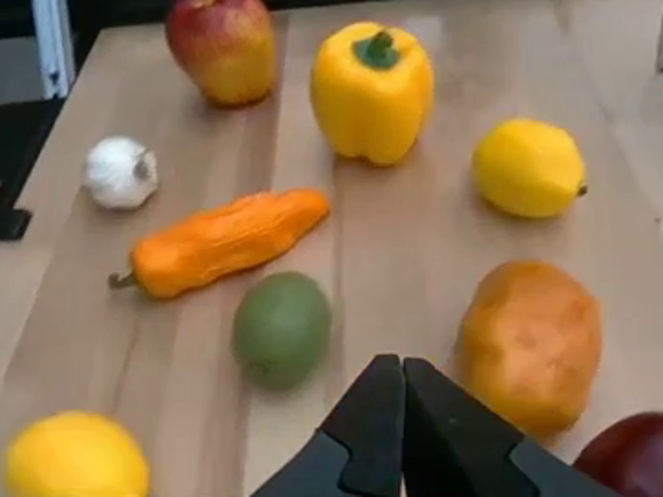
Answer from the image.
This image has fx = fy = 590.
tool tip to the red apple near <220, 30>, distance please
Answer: Right now, the red apple near <220, 30> is 36.1 cm from the gripper tips.
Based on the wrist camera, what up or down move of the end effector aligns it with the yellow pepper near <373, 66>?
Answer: Relative to where the jaws point in the wrist view, the yellow pepper near <373, 66> is 4.9 cm up.
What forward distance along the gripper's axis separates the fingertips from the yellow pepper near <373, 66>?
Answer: The approach-axis offset between the TCP and the yellow pepper near <373, 66> is 27.1 cm.
